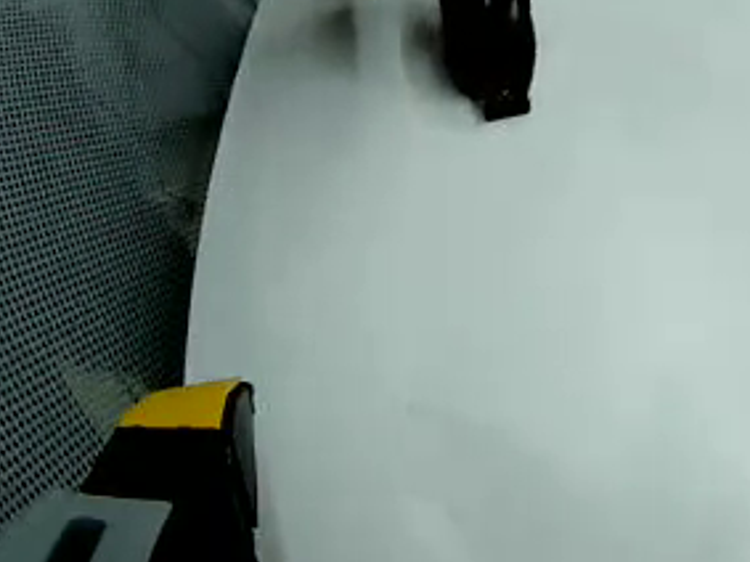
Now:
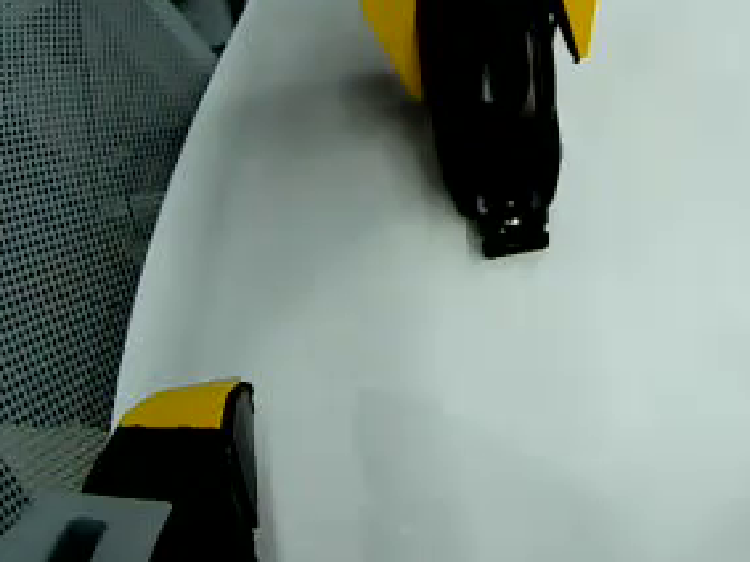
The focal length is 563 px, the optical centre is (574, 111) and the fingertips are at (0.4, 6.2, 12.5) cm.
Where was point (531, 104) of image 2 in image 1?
[514, 13]
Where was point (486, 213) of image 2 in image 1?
[485, 97]
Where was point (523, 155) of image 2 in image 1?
[511, 50]
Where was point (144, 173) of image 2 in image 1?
[194, 118]
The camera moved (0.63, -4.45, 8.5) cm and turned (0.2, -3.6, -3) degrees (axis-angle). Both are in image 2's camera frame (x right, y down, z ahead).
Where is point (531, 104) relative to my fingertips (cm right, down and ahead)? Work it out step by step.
Match in image 1: (514, 13)
Lens distortion: small
Without the rotation = (514, 13) rotated by (-0.2, 3.6, 3) degrees = (555, 13)
Parallax in y = 13 − 104 = -91 px
Pixels from centre = 13 − 111 = -98 px
Depth = (focal length × move down − pixels from centre × move ahead) ÷ parallax = (563 × (-4.45) − (-98) × 8.5) ÷ (-91) = (-2505.35 − (-833)) ÷ (-91) = -1672.35 ÷ (-91) = 18.4 cm
Right of the camera = (x − centre x) × depth ÷ focal length = (531 − 574) × 18.4 ÷ 563 = -1.4 cm
Down from the camera = (y − centre y) × depth ÷ focal length = (104 − 111) × 18.4 ÷ 563 = -0.2 cm
From the fingertips = (right, down, depth) − fingertips = (-1.4, -0.2, 18.4) − (0.4, 6.2, 12.5) = (-1.8, -6.4, 5.9) cm
Would the fingertips close on that exact spot? no
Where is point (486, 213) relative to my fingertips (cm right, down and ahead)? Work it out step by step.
Match in image 1: (485, 97)
Lens distortion: small
Without the rotation = (485, 97) rotated by (-0.2, 3.6, 3) degrees = (522, 95)
Parallax in y = 95 − 213 = -118 px
Pixels from centre = 95 − 111 = -16 px
Depth = (focal length × move down − pixels from centre × move ahead) ÷ parallax = (563 × (-4.45) − (-16) × 8.5) ÷ (-118) = (-2505.35 − (-136)) ÷ (-118) = -2369.35 ÷ (-118) = 20.1 cm
Right of the camera = (x − centre x) × depth ÷ focal length = (486 − 574) × 20.1 ÷ 563 = -3.1 cm
Down from the camera = (y − centre y) × depth ÷ focal length = (213 − 111) × 20.1 ÷ 563 = 3.6 cm
From the fingertips = (right, down, depth) − fingertips = (-3.1, 3.6, 20.1) − (0.4, 6.2, 12.5) = (-3.5, -2.6, 7.6) cm
Would the fingertips close on that exact spot? no
